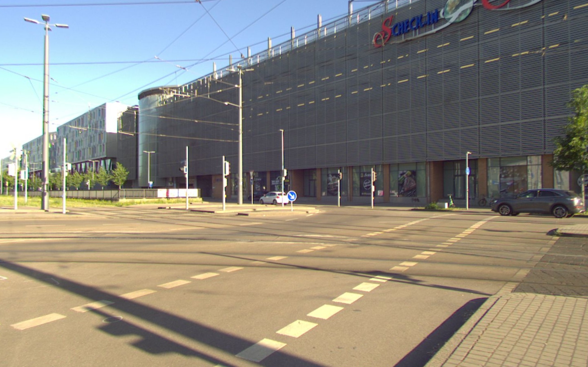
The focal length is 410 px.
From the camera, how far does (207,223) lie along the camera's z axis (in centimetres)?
1792

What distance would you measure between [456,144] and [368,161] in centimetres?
1049

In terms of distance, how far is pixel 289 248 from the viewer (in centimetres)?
1027

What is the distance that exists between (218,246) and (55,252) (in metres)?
3.91

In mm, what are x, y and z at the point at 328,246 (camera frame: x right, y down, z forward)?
(854, 1574, 10593)

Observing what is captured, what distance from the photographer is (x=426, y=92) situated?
45494 mm

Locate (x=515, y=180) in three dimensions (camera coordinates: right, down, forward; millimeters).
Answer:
(20110, -313, 39515)

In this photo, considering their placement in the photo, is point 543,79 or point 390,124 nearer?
point 543,79

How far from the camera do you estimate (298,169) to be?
61136mm

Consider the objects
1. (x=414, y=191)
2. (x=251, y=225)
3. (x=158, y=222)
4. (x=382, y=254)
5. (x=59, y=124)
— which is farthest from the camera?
(x=414, y=191)

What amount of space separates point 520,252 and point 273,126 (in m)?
55.0

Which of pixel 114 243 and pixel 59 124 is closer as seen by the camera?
pixel 114 243

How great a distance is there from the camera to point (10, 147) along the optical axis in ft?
83.7

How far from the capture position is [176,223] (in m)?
18.3

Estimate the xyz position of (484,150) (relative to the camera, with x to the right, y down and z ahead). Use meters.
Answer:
(18.02, -3.03, 40.85)

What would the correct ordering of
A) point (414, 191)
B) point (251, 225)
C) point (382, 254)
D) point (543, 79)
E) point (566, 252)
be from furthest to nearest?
point (414, 191) → point (543, 79) → point (251, 225) → point (566, 252) → point (382, 254)

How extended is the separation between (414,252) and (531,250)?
116 inches

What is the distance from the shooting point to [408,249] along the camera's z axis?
1039 cm

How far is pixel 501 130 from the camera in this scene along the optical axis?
131ft

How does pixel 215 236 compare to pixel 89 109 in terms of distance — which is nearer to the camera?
pixel 215 236

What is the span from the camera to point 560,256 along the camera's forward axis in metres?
9.38

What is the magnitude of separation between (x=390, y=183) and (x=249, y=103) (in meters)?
28.8

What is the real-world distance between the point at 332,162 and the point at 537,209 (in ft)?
102
